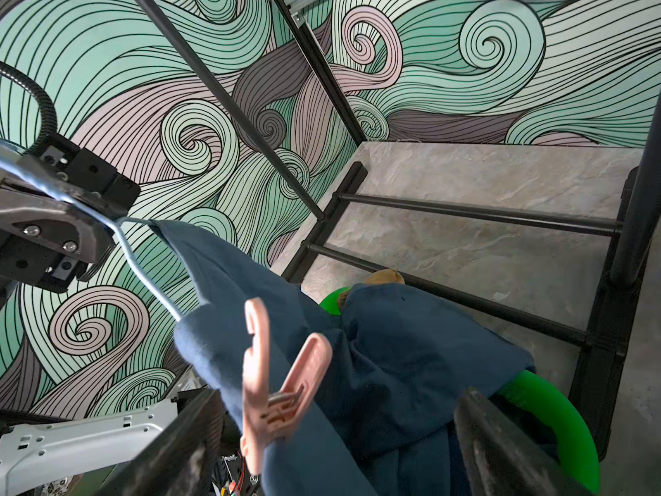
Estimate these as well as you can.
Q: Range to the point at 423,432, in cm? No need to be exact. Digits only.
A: 29
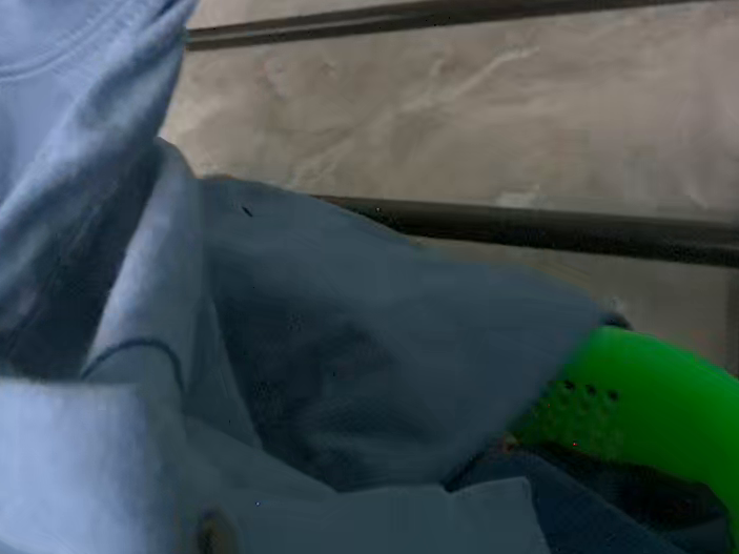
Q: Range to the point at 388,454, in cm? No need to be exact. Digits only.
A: 27
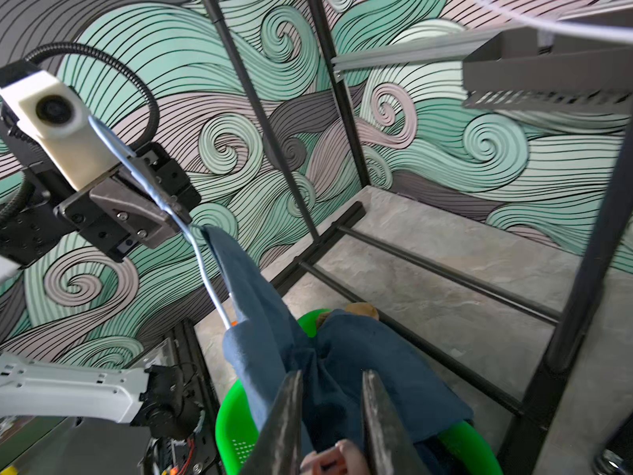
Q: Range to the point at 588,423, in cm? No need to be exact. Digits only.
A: 35
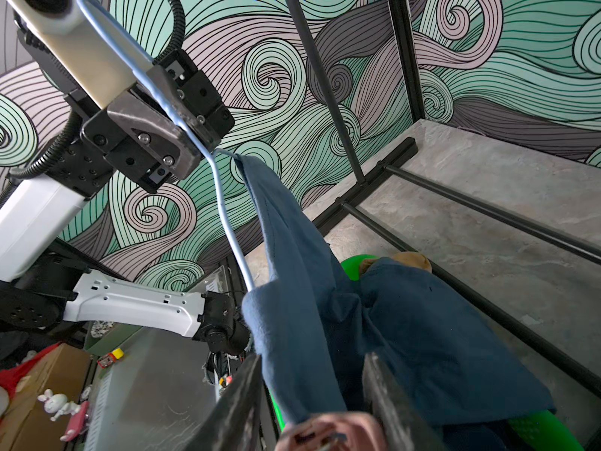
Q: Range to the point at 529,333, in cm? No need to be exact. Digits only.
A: 35
